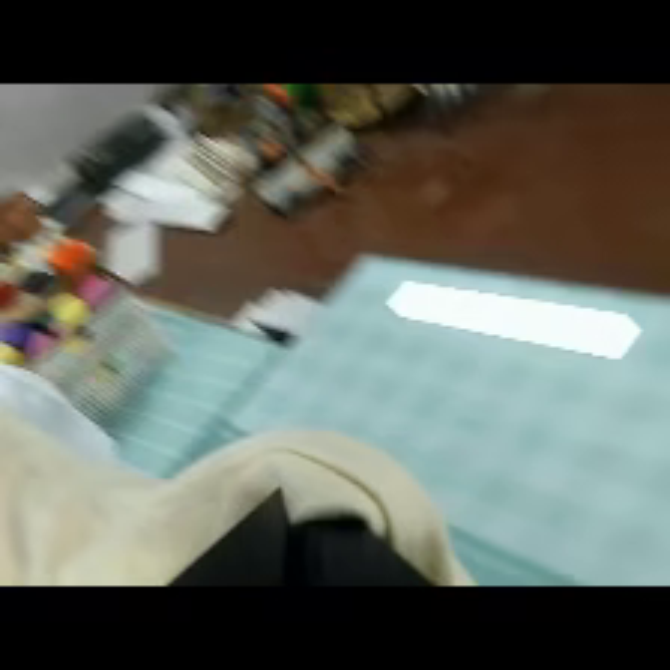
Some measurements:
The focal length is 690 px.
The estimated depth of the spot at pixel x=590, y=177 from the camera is 84 in.
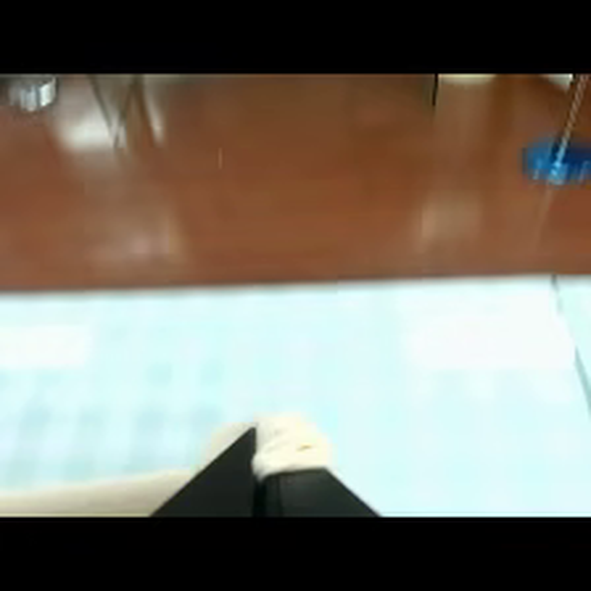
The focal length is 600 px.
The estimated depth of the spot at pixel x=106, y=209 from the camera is 31 in.
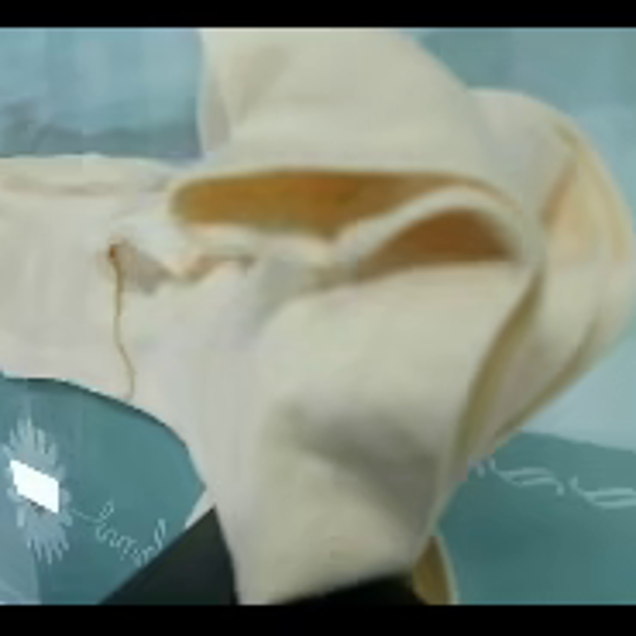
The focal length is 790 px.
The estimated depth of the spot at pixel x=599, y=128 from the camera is 11 in.
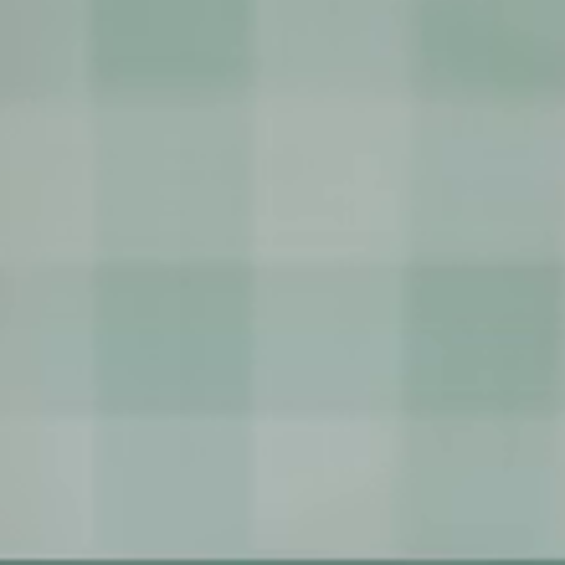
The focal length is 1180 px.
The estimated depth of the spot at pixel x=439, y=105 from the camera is 12 in.
